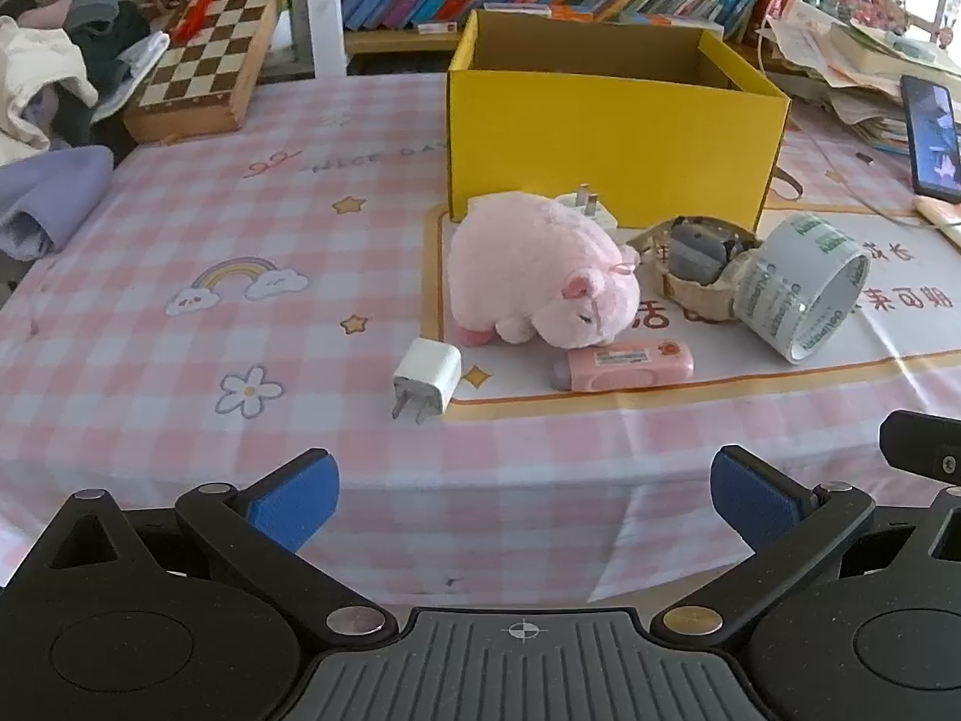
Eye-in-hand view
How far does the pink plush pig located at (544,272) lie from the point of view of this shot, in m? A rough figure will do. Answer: Roughly 0.28 m.
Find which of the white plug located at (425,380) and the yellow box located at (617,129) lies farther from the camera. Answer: The yellow box.
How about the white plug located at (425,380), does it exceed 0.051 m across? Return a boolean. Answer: False
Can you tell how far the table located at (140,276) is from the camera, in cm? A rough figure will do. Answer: Roughly 36 cm.
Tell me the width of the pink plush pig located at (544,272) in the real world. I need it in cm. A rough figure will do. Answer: Roughly 10 cm.
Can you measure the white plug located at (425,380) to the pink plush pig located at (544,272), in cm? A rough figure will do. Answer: Roughly 8 cm.
